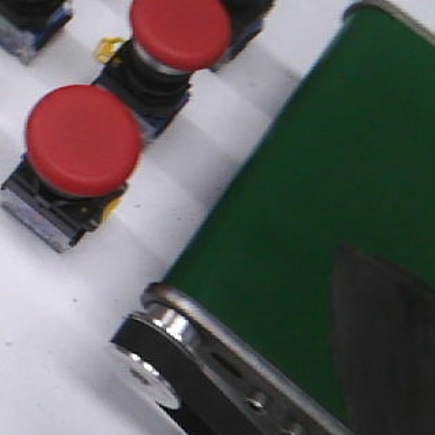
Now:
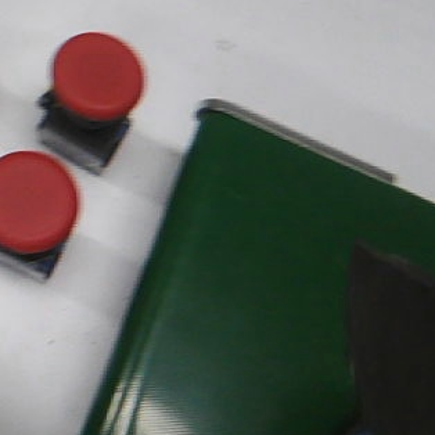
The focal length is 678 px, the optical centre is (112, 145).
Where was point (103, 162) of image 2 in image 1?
[233, 52]
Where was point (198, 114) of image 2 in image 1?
[348, 13]
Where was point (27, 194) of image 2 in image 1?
[181, 16]
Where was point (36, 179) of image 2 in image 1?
[192, 6]
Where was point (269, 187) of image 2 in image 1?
[412, 86]
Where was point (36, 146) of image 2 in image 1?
hidden
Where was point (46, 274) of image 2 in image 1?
[157, 131]
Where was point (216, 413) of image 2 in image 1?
[328, 267]
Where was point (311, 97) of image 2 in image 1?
hidden
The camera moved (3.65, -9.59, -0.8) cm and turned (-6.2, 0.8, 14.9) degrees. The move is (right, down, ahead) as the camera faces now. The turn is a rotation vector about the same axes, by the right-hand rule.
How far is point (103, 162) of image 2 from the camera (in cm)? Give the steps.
Match in image 1: (233, 52)
Lens distortion: small
Corrected for the turn = (233, 52) rotated by (6.2, -0.8, -14.9) degrees = (188, -51)
Shift in y = -51 − 162 = -213 px
Pixels from centre = -51 − 145 = -196 px
Depth = (focal length × move down − pixels from centre × move ahead) / shift = (678 × (-9.59) − (-196) × (-0.8)) / (-213) = (-6502.02 − 156.8) / (-213) = -6658.82 / (-213) = 31.3 cm
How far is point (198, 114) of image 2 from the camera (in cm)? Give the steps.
Match in image 1: (348, 13)
Lens distortion: small
Corrected for the turn = (348, 13) rotated by (6.2, -0.8, -14.9) degrees = (292, -121)
Shift in y = -121 − 114 = -235 px
Pixels from centre = -121 − 145 = -266 px
Depth = (focal length × move down − pixels from centre × move ahead) / shift = (678 × (-9.59) − (-266) × (-0.8)) / (-235) = (-6502.02 − 212.8) / (-235) = -6714.82 / (-235) = 28.6 cm
